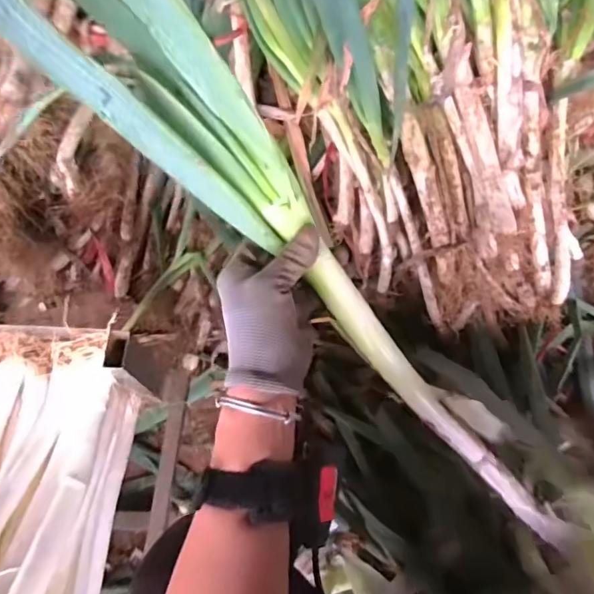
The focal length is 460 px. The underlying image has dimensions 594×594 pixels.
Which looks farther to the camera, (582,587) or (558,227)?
(558,227)

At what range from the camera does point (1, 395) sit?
20.70 inches

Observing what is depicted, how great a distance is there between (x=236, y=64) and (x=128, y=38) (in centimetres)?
44.4

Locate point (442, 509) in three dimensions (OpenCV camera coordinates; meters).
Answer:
(0.186, 0.265, 0.555)

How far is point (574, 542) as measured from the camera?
45.6cm

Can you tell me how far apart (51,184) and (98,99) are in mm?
502

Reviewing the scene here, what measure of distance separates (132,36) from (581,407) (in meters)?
0.783

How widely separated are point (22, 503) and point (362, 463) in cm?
38.5

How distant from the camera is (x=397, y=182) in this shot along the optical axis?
658 millimetres

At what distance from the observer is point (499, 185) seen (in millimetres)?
570

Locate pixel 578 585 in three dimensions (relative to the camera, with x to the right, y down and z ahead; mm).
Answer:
(305, 309, 460)

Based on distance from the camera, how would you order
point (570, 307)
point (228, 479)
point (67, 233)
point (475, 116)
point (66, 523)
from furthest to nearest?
1. point (67, 233)
2. point (570, 307)
3. point (475, 116)
4. point (66, 523)
5. point (228, 479)

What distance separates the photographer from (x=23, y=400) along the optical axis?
52.8 centimetres

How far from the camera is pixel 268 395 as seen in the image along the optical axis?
0.313 meters

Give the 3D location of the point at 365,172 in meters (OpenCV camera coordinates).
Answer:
(0.108, -0.185, 0.675)

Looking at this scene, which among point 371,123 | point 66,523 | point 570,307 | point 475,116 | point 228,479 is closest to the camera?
point 228,479

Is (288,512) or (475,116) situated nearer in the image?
(288,512)

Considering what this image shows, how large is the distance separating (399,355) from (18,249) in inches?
24.86

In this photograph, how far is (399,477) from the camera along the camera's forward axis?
59.6 cm

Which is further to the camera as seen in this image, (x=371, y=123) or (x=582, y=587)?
(x=371, y=123)

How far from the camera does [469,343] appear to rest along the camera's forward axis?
2.270ft

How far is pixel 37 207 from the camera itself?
2.495 feet

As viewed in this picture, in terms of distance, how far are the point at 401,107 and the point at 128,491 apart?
68.5cm
